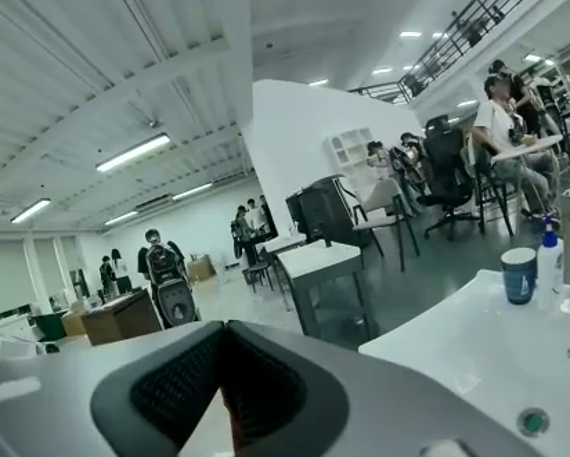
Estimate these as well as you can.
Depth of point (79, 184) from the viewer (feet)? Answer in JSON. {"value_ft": 8.6}
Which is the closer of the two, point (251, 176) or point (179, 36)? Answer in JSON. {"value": "point (179, 36)"}
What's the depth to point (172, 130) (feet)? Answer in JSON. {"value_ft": 9.0}
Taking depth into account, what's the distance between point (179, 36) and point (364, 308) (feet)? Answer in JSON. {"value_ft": 8.5}
